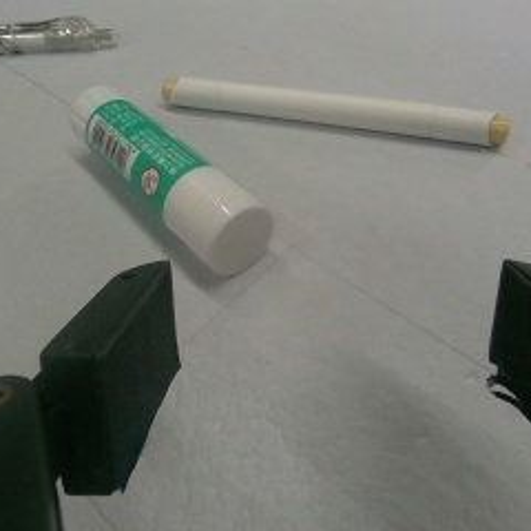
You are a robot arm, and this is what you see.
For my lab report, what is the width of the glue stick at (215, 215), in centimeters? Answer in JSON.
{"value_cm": 2.2}

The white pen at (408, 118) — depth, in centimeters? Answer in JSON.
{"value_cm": 19.0}

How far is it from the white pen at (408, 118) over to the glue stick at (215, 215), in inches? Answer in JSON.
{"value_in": 3.7}

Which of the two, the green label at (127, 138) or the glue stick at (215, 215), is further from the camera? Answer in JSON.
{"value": "green label"}

